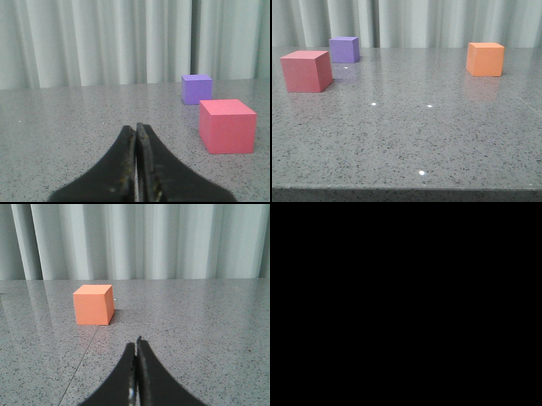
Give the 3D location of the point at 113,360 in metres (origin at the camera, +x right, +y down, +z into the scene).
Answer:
(-0.027, 0.083, 0.286)

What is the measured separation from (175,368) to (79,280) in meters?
0.518

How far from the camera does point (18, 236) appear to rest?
68.3 cm

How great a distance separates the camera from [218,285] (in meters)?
0.611

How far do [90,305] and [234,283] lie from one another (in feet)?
1.505

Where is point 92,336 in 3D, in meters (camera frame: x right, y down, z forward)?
(-0.068, 0.061, 0.348)

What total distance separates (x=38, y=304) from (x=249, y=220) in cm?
64.3

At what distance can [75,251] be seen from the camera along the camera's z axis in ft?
2.292

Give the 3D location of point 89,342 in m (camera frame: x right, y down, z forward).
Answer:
(-0.070, 0.067, 0.332)

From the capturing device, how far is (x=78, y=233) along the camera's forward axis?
0.666 m

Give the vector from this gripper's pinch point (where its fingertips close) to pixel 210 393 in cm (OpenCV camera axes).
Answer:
(8.1, 7.0, 11.2)

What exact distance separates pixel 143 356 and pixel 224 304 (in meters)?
0.425

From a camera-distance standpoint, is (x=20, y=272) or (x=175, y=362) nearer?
(x=175, y=362)

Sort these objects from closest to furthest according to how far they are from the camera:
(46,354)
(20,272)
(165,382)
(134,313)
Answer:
(165,382), (46,354), (134,313), (20,272)

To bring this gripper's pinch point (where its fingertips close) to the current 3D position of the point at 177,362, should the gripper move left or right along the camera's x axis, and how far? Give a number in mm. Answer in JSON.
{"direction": "right", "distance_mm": 56}

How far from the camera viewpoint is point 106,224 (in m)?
0.681

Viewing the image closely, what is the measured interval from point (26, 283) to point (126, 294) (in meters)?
0.362

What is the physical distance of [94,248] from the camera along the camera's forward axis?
691mm

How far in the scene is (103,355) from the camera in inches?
11.68

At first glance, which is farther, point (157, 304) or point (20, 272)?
point (20, 272)

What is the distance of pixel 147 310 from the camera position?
44.4 centimetres

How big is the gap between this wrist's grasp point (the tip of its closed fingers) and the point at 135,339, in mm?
221

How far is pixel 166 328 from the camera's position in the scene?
36.8 centimetres

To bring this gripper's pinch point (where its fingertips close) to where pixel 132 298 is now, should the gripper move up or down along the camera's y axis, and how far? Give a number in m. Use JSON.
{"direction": "up", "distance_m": 0.036}

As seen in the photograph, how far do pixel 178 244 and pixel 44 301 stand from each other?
1.475ft

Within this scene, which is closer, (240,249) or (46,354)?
(46,354)

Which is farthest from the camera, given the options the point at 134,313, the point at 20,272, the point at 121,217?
the point at 20,272
